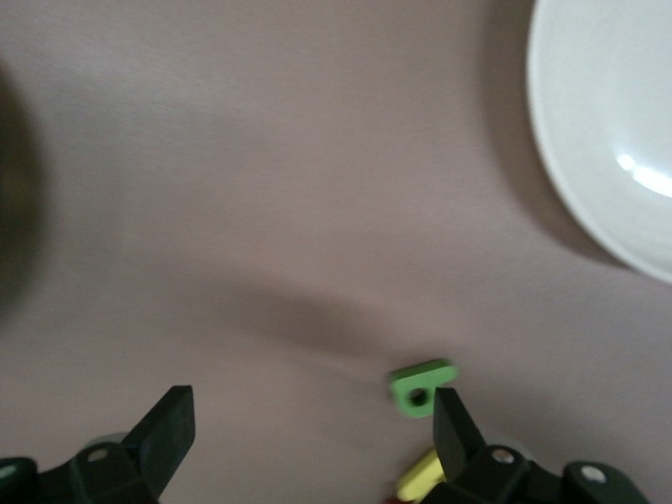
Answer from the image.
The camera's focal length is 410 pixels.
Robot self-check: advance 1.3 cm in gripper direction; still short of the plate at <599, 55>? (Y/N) Y
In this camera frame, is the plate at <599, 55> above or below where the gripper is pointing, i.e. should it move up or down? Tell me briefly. Go up to aim at the plate at <599, 55>.
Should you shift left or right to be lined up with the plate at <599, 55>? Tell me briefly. Looks like right.
